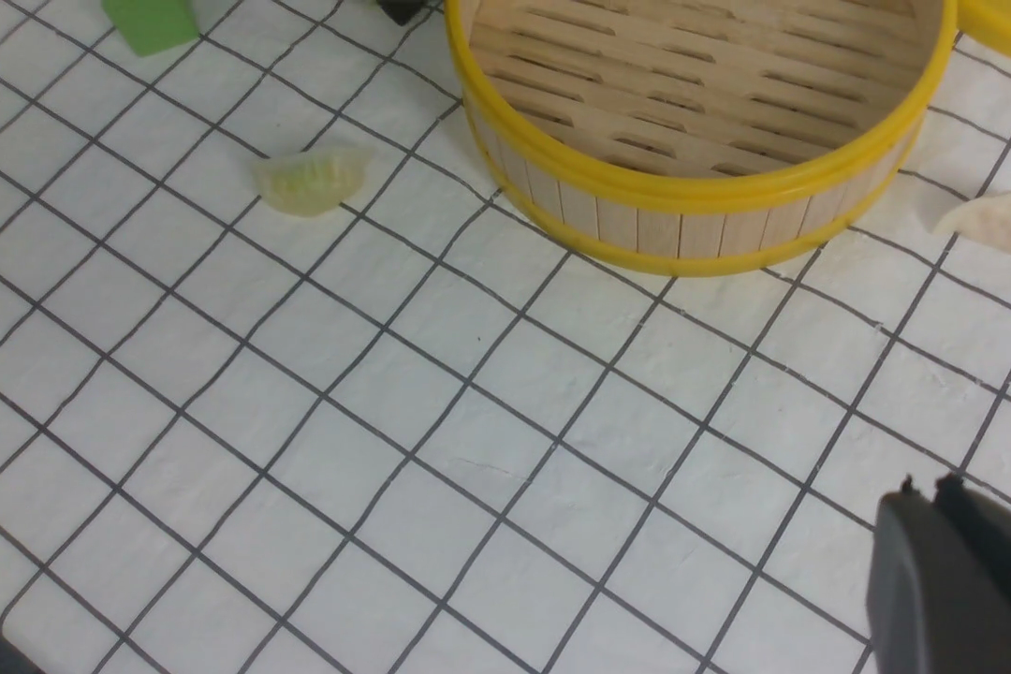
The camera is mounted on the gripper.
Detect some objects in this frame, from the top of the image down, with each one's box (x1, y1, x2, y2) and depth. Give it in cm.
yellow bamboo steamer basket: [446, 0, 957, 275], 38.4 cm
pale green dumpling: [252, 147, 373, 217], 40.0 cm

